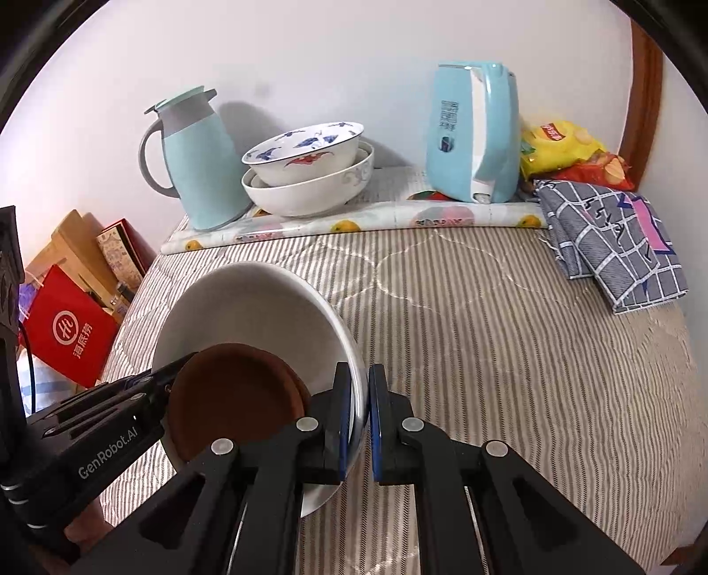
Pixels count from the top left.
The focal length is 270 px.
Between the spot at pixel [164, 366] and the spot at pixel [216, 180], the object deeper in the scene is the spot at pixel [216, 180].
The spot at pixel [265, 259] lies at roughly 14 in from the camera.
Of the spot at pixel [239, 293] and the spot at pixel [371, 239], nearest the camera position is the spot at pixel [239, 293].
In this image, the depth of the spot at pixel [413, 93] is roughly 14 in.
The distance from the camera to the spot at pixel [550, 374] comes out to 8 in.
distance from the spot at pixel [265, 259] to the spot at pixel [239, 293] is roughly 9 in
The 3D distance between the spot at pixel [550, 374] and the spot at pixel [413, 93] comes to 18 in.
